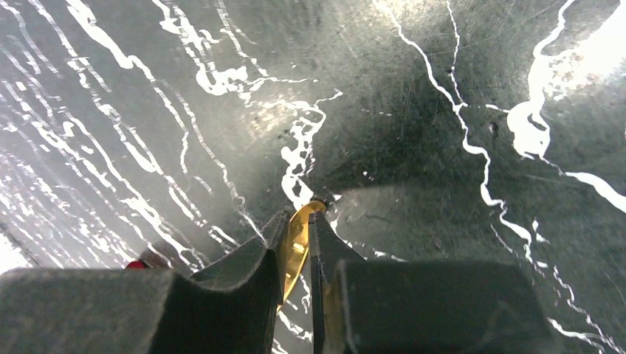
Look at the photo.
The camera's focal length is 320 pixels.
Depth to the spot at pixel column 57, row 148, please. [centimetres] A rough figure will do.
27 centimetres

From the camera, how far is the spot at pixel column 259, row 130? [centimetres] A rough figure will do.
16 centimetres

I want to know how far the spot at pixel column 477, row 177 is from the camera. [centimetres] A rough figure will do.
12 centimetres

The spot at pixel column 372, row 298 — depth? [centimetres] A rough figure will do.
3 centimetres

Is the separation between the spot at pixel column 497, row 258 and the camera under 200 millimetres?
yes

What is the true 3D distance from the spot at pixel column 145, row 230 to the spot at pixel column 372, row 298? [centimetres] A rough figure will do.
29 centimetres

